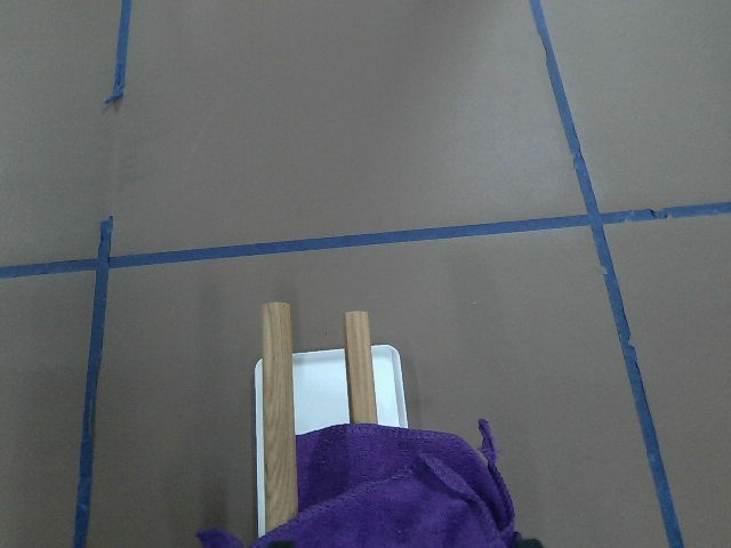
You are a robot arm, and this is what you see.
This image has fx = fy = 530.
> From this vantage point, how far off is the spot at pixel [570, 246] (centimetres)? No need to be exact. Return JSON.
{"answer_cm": 43}
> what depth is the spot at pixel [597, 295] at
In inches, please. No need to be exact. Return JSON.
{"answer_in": 16}
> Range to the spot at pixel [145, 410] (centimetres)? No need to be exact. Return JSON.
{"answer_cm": 39}
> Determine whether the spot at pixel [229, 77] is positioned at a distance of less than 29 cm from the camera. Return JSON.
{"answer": false}
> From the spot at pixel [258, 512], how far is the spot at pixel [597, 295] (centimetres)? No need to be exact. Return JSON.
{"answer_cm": 30}
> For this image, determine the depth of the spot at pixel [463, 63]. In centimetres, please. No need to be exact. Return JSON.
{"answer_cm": 49}
